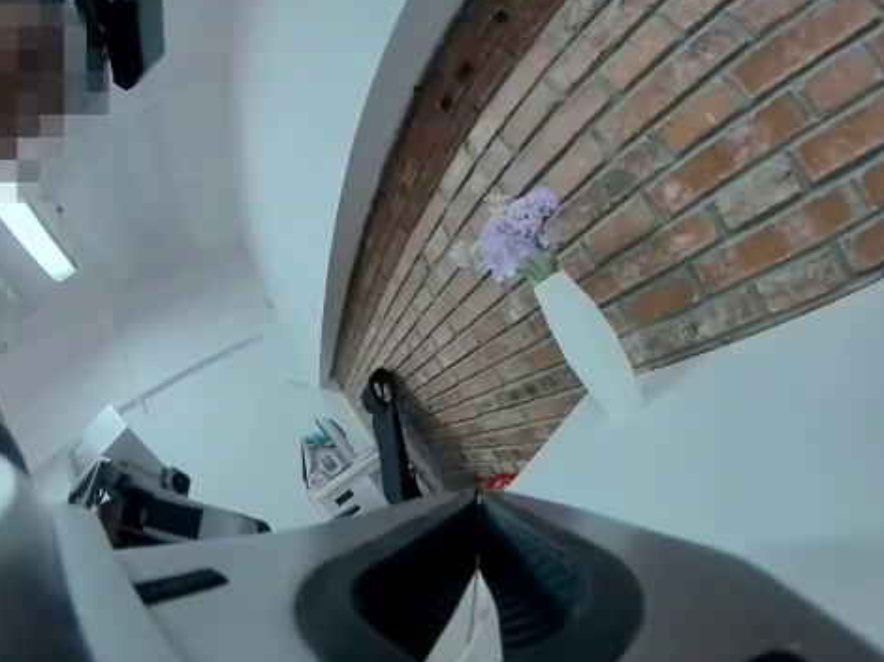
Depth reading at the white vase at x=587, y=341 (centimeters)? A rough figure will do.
36
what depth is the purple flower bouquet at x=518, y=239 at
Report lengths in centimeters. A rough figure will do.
31
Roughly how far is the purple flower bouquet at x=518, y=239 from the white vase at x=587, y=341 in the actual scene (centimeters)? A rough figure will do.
16
